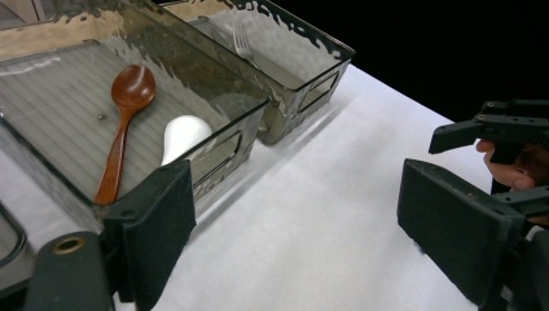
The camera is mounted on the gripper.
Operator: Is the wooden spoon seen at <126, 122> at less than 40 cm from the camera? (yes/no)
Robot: Yes
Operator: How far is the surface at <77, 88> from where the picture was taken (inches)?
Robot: 11.3 in
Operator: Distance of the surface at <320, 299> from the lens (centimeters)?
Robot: 21.5 cm
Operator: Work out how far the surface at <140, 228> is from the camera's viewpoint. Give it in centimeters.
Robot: 6.3 cm
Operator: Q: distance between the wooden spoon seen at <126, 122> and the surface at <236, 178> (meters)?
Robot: 0.114 m
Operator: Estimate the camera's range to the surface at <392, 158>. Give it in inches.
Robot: 14.0 in
